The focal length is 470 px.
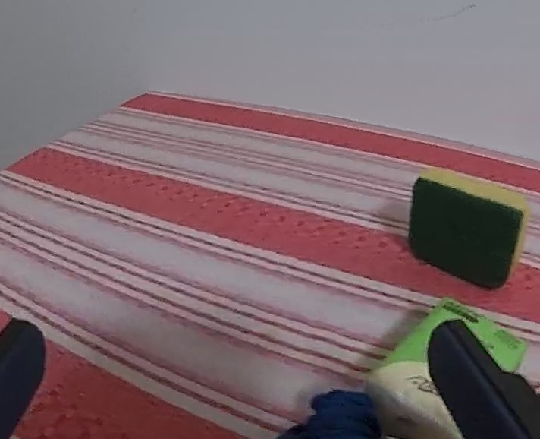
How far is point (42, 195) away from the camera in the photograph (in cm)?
32.6

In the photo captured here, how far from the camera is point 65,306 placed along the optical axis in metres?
0.230

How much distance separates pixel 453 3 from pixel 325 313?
301mm

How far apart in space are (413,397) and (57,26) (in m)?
0.582

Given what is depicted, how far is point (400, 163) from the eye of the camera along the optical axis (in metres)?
0.390

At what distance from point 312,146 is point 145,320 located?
0.786 feet

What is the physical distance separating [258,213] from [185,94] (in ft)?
0.838

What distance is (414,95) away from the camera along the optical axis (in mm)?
422

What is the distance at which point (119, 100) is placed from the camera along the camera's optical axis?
54.8 cm

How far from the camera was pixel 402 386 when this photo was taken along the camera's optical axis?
162 mm

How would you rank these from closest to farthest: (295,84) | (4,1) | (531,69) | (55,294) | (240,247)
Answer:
(55,294), (240,247), (531,69), (295,84), (4,1)

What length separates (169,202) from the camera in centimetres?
32.5

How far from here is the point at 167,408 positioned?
0.601ft

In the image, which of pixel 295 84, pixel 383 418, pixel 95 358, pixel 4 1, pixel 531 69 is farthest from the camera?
pixel 4 1

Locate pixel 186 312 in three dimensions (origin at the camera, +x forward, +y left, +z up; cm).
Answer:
(23.4, 4.3, -4.8)

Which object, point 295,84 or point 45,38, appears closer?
point 295,84

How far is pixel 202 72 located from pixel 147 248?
27.6 cm

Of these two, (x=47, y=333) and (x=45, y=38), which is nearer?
(x=47, y=333)

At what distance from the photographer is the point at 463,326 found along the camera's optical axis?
10.0 cm

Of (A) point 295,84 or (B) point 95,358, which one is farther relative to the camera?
(A) point 295,84

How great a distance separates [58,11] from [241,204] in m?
0.400

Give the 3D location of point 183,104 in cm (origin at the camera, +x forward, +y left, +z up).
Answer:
(50.0, 9.5, 12.7)

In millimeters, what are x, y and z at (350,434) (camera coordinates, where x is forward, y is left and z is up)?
(149, -29, -75)
